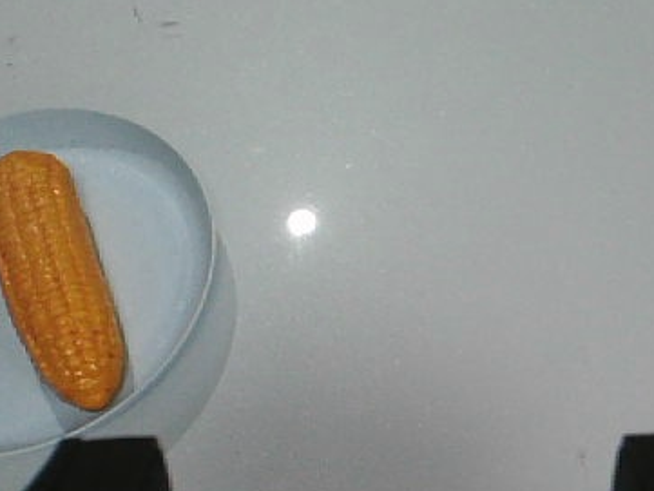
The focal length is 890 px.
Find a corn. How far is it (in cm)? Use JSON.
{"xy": [35, 225], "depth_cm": 40.6}
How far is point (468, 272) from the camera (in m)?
0.424
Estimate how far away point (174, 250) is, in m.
0.440
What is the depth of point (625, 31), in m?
0.487
